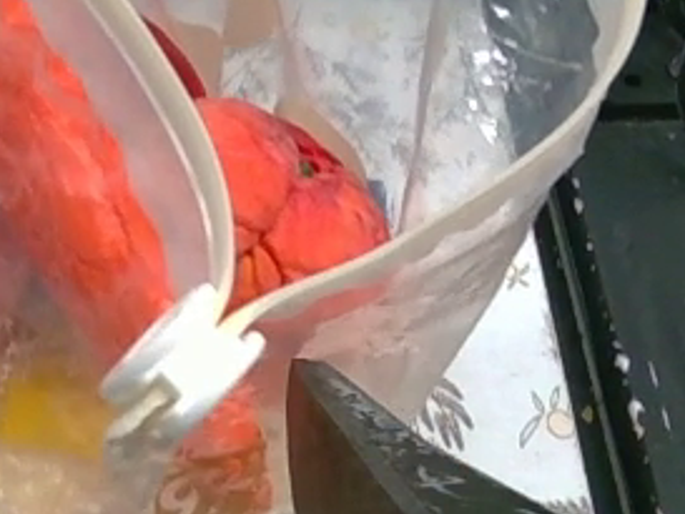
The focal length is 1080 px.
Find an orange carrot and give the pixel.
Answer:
(1, 114)

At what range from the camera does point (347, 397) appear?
0.13 metres

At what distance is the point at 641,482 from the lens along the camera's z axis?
31.6 centimetres

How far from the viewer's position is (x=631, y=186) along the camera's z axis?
371mm

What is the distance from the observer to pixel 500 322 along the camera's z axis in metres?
0.34
